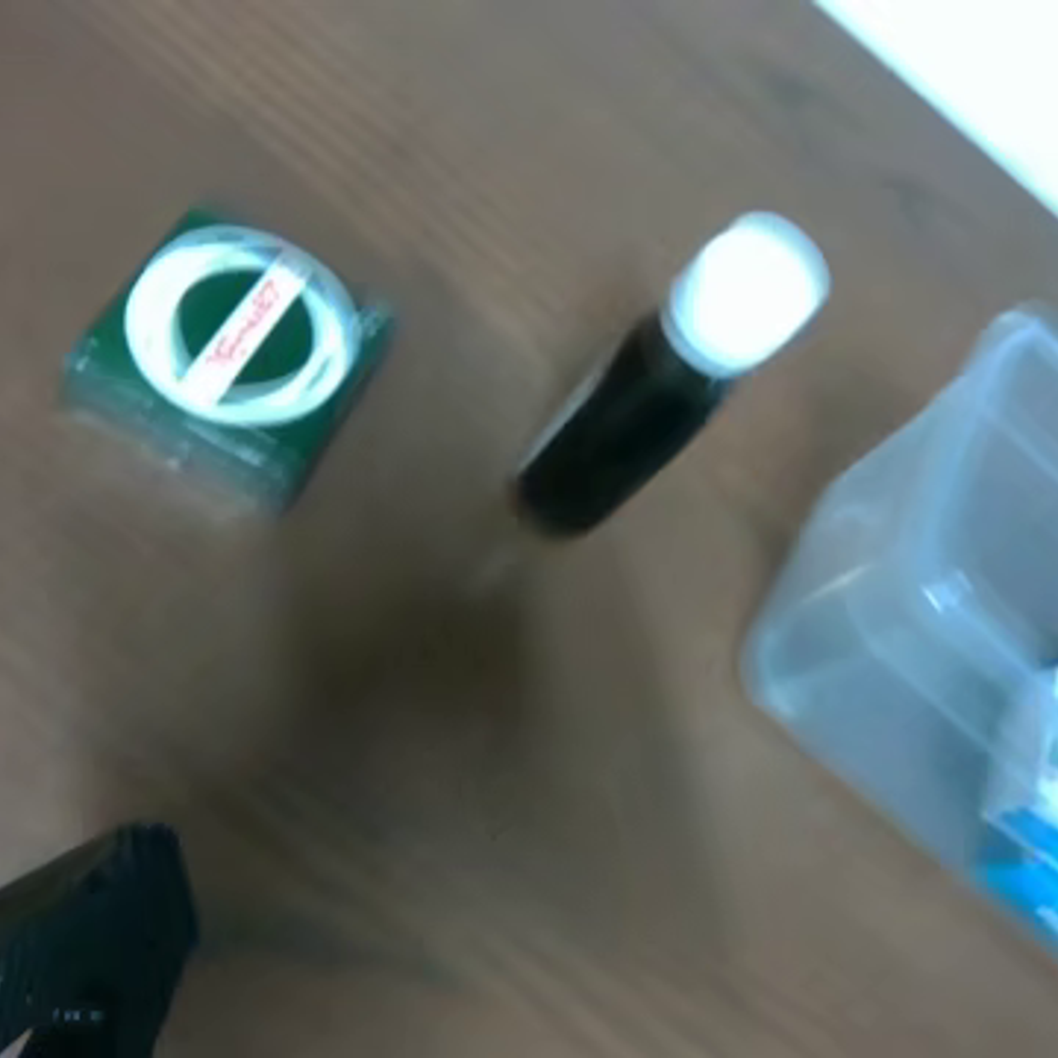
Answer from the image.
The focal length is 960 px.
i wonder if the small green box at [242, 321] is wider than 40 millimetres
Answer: Yes
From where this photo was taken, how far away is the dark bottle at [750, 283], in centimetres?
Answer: 23.1 centimetres
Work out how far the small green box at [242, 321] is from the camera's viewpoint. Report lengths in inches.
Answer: 10.2 inches
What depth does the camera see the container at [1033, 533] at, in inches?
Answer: 14.2 inches
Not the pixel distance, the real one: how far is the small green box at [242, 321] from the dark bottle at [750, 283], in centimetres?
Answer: 13.7 centimetres
